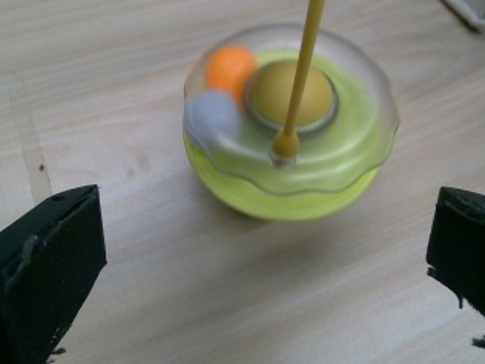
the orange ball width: 0.019 metres.
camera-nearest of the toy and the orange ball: The toy.
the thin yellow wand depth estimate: 0.088 metres.
